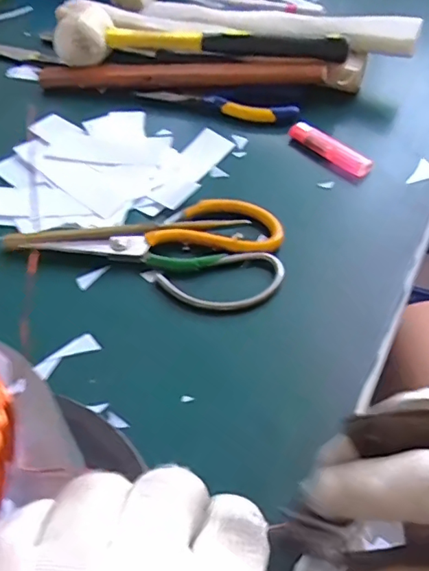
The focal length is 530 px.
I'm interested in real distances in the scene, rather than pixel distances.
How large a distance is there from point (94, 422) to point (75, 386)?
0.040m

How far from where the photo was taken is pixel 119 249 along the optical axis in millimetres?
380

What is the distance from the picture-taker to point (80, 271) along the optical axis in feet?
1.249

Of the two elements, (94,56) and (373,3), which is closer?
(94,56)

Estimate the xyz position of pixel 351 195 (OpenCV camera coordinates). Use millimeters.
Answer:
(111, -73, 427)

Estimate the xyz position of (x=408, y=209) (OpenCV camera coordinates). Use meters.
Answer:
(0.153, -0.060, 0.415)

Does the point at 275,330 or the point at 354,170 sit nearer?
the point at 275,330

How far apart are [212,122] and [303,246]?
0.163 meters

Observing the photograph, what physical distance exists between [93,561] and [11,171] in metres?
0.387

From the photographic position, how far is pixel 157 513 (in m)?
0.146

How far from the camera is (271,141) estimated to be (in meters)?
0.469

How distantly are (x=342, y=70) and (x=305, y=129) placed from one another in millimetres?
75

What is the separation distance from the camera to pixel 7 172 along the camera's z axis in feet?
1.479

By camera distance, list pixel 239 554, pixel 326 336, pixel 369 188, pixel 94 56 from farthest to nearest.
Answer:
pixel 94 56 → pixel 369 188 → pixel 326 336 → pixel 239 554

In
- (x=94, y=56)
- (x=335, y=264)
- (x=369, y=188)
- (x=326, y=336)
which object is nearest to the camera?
(x=326, y=336)

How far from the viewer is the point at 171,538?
14.2 cm

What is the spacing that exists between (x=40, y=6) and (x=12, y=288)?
44.9cm

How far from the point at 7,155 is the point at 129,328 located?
223mm

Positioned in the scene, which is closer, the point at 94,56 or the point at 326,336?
the point at 326,336

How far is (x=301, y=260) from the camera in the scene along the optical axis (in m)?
0.391

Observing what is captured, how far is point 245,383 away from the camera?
0.334 m

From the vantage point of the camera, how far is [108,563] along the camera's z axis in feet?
0.440

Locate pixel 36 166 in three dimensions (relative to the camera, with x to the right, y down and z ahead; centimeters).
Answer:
(-15.5, -10.3, 45.4)
